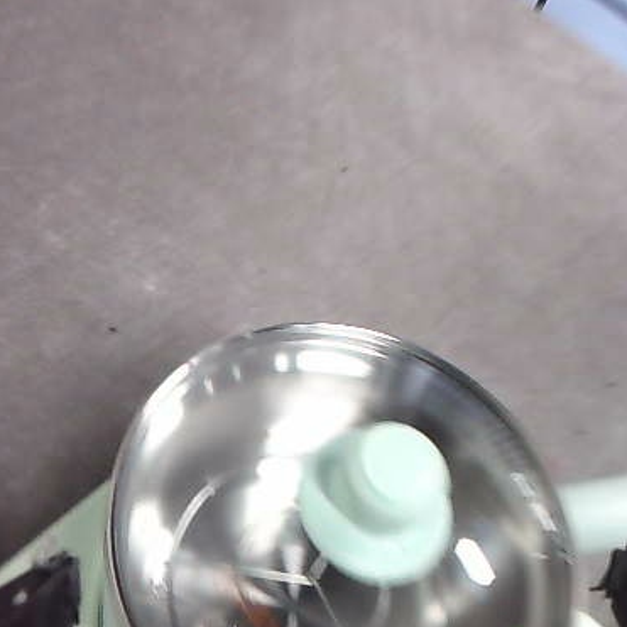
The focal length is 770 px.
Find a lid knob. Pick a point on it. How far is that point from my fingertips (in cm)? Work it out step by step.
Where the fingertips would meet: pixel (353, 573), depth ~ 12.3 cm
Lid knob: pixel (374, 497), depth ~ 21.7 cm
Forward = object depth - fingertip depth = 21.7 - 12.3 = 9.4 cm
Right of the fingertips ~ 0.7 cm
Down from the fingertips ~ 0.1 cm
Distance = sqrt(forward**2 + right**2 + down**2) = sqrt(9.4**2 + 0.7**2 + 0.1**2) = 9.4 cm
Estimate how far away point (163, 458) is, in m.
0.261
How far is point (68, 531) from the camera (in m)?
0.312
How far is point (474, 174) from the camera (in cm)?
60.4
